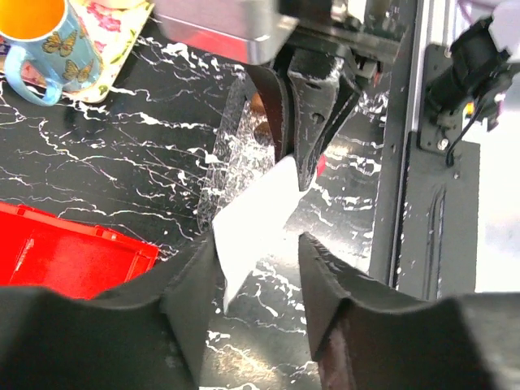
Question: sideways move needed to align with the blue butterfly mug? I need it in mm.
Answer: Left by 247 mm

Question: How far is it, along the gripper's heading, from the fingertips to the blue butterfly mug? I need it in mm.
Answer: Approx. 309 mm

